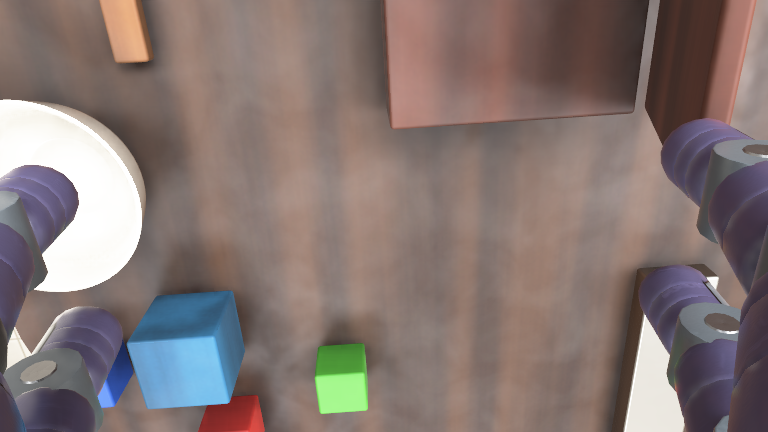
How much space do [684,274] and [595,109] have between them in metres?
0.128

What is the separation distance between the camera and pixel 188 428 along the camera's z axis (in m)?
0.395

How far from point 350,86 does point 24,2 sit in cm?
16.9

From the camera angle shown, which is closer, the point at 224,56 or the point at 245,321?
the point at 224,56

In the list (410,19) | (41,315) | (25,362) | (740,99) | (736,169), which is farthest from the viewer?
(41,315)

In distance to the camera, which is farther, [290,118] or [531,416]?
[531,416]

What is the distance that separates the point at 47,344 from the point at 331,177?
0.193 m

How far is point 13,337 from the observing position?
127.5 centimetres

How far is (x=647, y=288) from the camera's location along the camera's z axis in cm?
15.8

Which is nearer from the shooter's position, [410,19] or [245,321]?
[410,19]

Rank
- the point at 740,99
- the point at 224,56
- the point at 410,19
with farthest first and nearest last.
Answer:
the point at 740,99 > the point at 224,56 > the point at 410,19

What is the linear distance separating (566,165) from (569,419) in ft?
0.671

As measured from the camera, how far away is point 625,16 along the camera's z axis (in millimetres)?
244

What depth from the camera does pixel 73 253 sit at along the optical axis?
31.0 centimetres

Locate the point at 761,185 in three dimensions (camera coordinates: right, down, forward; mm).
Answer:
(70, -6, 100)

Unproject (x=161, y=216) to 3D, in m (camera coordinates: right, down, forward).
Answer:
(-0.134, 0.000, 0.324)

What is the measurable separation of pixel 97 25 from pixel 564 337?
0.342 meters

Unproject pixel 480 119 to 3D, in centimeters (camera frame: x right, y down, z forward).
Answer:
(4.7, -4.7, 26.1)

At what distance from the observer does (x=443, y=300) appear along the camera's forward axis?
1.172 feet

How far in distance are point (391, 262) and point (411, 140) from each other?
81 millimetres

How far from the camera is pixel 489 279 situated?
1.155ft

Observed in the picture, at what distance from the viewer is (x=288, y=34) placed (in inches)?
11.19

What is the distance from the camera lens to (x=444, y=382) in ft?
1.267
